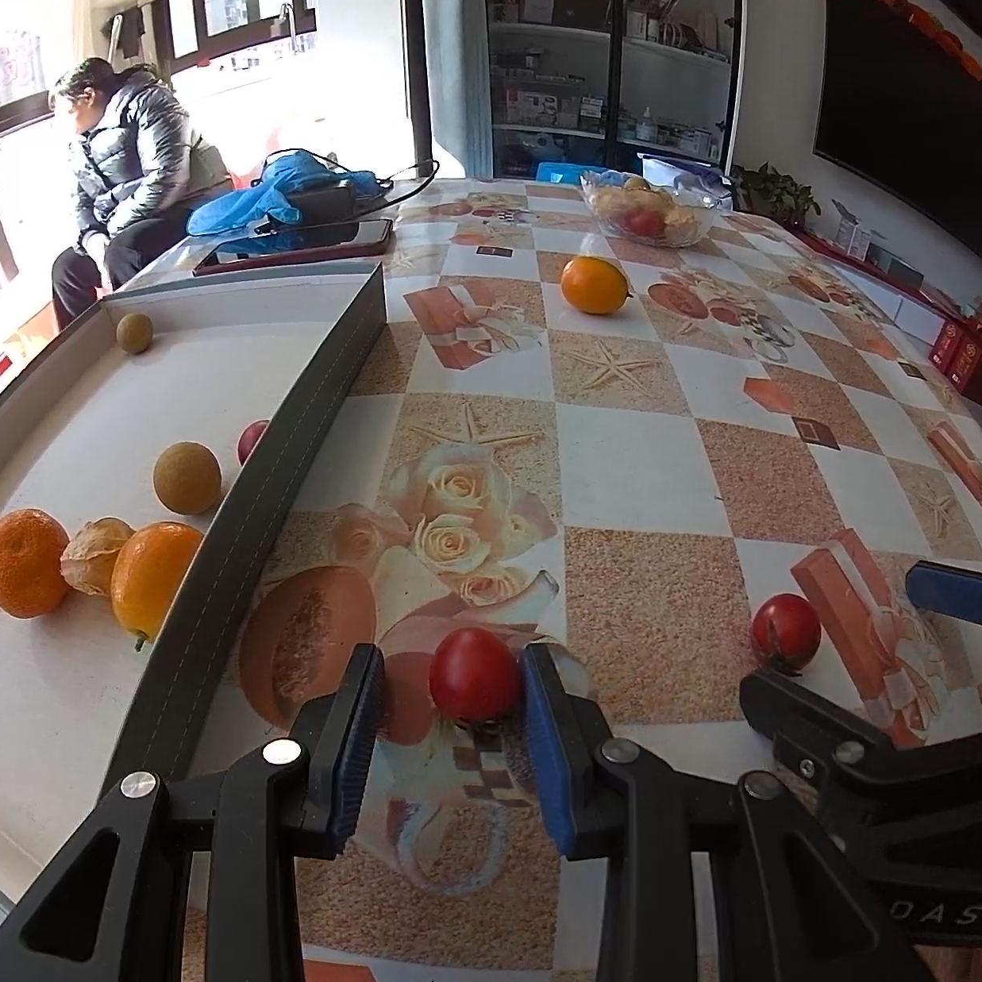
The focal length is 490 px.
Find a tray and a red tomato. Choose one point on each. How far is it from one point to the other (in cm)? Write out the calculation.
Tray: at (74, 689), depth ≈ 11.7 cm
Red tomato: at (475, 682), depth ≈ 10.7 cm
Difference in the image plane ≈ 12.7 cm
Depth difference = 11.7 - 10.7 = 1.0 cm
Distance = √(difference in the image plane² + depth difference²) = √(12.7² + 1.0²) = 12.7 cm
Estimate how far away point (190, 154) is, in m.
0.894
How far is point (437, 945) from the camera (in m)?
0.083
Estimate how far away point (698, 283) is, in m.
0.289
